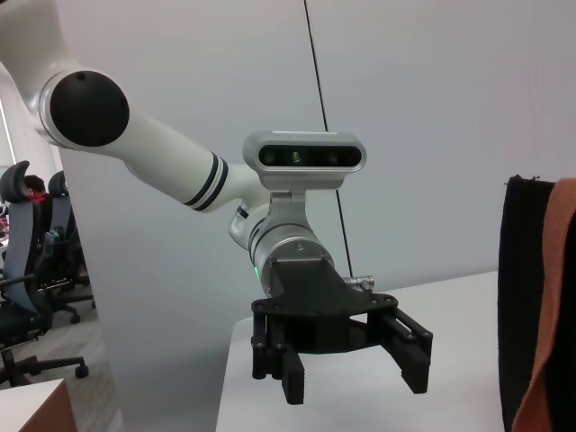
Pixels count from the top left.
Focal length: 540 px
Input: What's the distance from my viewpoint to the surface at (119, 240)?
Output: 832 millimetres.
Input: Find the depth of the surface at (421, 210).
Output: 859 millimetres.
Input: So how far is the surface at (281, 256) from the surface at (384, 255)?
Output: 439 millimetres.
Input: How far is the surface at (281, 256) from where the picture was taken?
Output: 455 millimetres.
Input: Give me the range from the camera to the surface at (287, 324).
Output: 336 millimetres.
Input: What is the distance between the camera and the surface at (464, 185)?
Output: 857 millimetres.
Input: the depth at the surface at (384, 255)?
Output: 865 millimetres.
